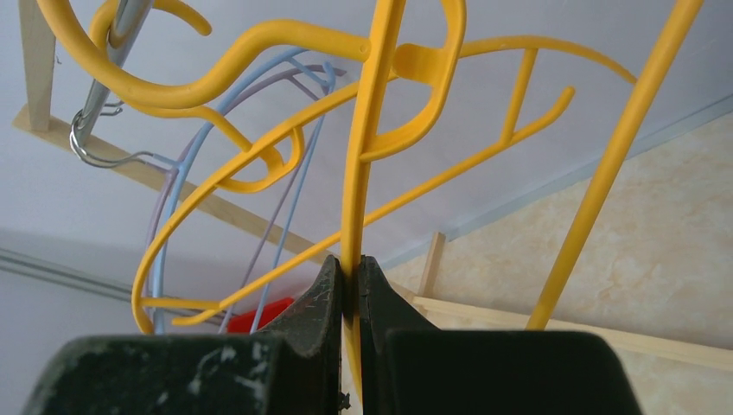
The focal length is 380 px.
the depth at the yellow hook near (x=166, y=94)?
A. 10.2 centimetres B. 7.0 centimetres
A
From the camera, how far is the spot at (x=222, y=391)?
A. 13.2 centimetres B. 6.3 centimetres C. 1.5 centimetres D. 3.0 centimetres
D
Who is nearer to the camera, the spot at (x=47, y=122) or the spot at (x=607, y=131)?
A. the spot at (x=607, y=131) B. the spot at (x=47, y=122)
B
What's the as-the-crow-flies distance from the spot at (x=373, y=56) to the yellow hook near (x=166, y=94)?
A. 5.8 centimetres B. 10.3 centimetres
A
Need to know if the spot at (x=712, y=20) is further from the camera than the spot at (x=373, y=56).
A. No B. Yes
B
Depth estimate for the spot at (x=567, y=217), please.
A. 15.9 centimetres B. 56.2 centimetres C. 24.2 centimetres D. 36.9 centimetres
B
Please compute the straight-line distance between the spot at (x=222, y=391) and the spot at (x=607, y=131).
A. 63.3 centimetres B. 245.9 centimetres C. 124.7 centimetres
A
